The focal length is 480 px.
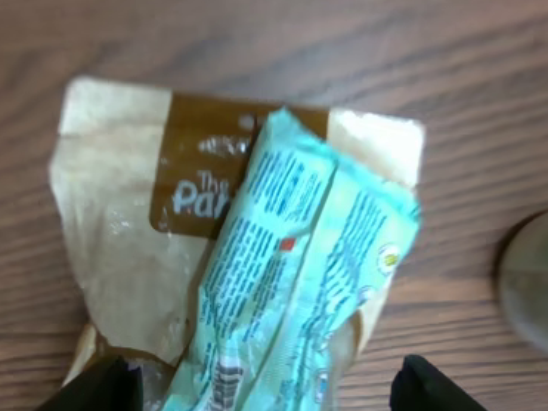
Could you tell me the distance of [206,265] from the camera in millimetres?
180

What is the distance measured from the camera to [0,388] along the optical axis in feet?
0.685

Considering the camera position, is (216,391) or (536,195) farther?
(536,195)

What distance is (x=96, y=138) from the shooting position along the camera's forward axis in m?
0.198

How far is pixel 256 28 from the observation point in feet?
0.689

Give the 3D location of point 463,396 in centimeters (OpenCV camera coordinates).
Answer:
(2.9, 3.0, 7.5)

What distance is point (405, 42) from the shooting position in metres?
0.215

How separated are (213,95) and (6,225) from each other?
108 mm

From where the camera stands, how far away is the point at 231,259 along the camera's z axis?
163 mm

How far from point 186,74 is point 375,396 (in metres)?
0.170

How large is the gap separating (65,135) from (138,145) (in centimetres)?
3.6

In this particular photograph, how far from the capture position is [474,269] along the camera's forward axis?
8.80 inches

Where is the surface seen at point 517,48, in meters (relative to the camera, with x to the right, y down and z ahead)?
(0.109, -0.070, 0.219)

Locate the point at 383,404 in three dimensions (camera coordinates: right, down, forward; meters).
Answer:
(0.051, 0.092, 0.224)

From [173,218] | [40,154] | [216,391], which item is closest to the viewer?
[216,391]

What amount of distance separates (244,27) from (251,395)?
0.492 ft

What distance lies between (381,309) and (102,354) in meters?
0.122

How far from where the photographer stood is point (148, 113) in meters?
0.204

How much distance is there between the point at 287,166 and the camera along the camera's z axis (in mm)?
164

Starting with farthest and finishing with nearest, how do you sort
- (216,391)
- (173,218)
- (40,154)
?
1. (40,154)
2. (173,218)
3. (216,391)

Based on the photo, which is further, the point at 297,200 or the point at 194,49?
the point at 194,49

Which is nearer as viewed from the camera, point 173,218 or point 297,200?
point 297,200

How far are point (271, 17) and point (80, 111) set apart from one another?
0.302 feet
